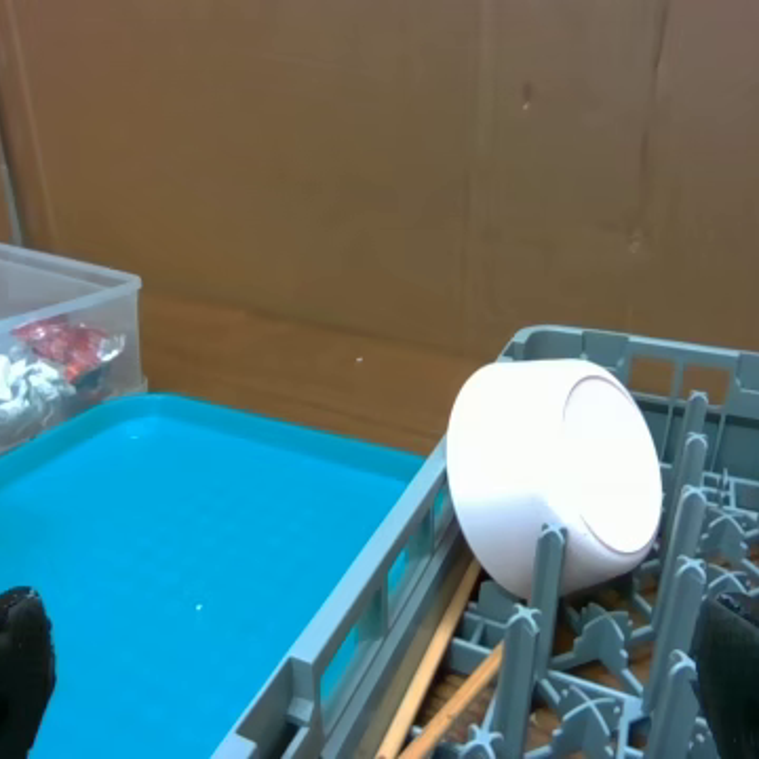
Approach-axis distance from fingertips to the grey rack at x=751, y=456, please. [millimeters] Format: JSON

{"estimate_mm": 308}

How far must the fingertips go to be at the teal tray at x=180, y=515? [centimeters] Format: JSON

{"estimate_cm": 36.7}

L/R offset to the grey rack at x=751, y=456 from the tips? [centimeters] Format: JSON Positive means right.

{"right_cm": 24.2}

